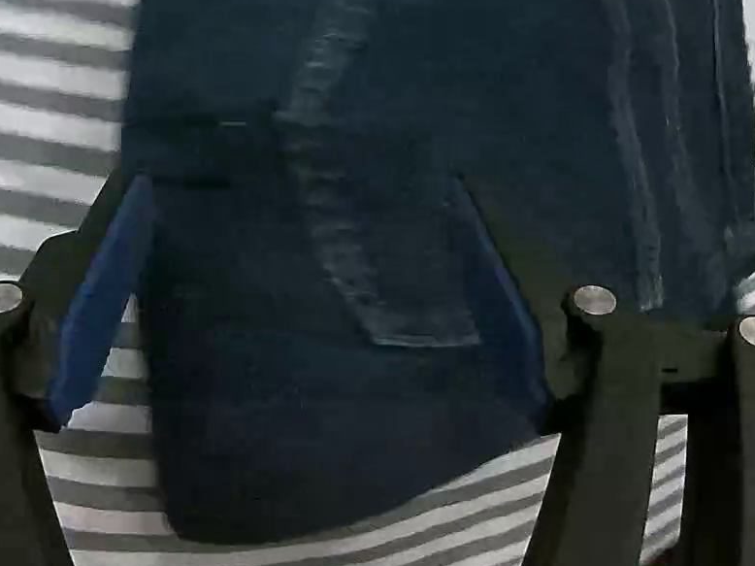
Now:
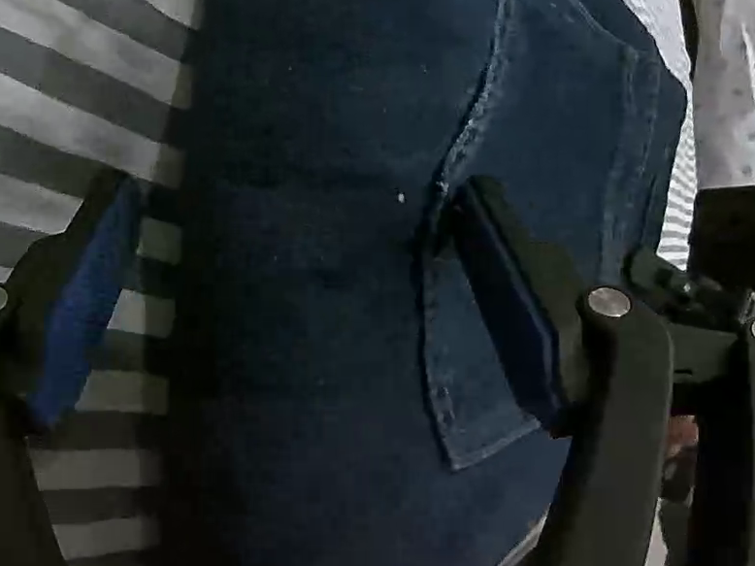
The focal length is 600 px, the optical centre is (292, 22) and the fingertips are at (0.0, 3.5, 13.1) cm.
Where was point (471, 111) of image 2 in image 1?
[311, 55]
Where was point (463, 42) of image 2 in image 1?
[277, 9]
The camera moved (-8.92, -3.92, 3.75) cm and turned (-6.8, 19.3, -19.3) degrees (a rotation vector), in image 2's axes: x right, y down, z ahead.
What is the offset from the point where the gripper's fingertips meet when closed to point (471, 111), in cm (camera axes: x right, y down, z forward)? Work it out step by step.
Match in image 1: (311, 55)
Lens distortion: small
Corrected for the turn = (311, 55) rotated by (6.8, -19.3, 19.3) degrees = (106, -46)
Parallax in x = 106 - 471 = -365 px
Pixels from centre = 106 - 292 = -186 px
Depth = (focal length * move right - pixels from centre * move ahead) / parallax = (600 * (-8.92) - (-186) * 3.75) / (-365) = (-5352 - (-697.5)) / (-365) = -4654.5 / (-365) = 12.8 cm
Right of the camera ≈ 3.9 cm
Down from the camera ≈ 2.0 cm
From the fingertips = (right, down, depth) - fingertips = (3.9, 2.0, 12.8) - (0.0, 3.5, 13.1) = (3.9, -1.5, -0.3) cm
Between the fingers? maybe
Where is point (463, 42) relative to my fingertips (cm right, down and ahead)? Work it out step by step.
Match in image 1: (277, 9)
Lens distortion: small
Corrected for the turn = (277, 9) rotated by (6.8, -19.3, 19.3) degrees = (86, -106)
Parallax in x = 86 - 463 = -377 px
Pixels from centre = 86 - 292 = -206 px
Depth = (focal length * move right - pixels from centre * move ahead) / parallax = (600 * (-8.92) - (-206) * 3.75) / (-377) = (-5352 - (-772.5)) / (-377) = -4579.5 / (-377) = 12.1 cm
Right of the camera = (x - centre x) * depth / focal length = (463 - 292) * 12.1 / 600 = 3.4 cm
Down from the camera = (y - centre y) * depth / focal length = (42 - 22) * 12.1 / 600 = 0.4 cm
From the fingertips = (right, down, depth) - fingertips = (3.4, 0.4, 12.1) - (0.0, 3.5, 13.1) = (3.4, -3.1, -1.0) cm
Between the fingers? no
